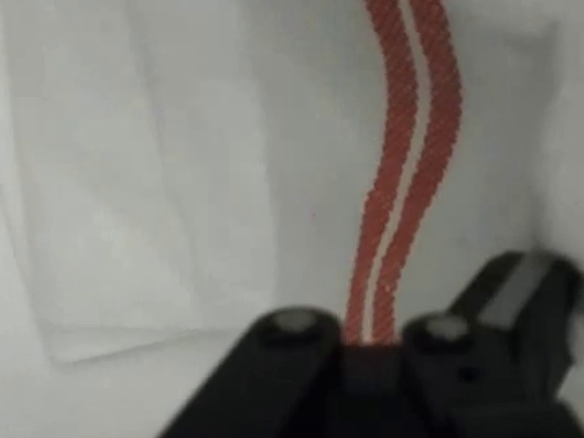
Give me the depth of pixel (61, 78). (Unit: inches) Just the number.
14.2
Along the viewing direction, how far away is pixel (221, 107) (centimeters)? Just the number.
34.7
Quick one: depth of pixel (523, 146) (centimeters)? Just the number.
16.2
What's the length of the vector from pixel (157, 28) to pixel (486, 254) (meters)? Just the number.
0.203
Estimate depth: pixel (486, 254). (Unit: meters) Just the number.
0.173
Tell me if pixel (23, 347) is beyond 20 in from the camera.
No
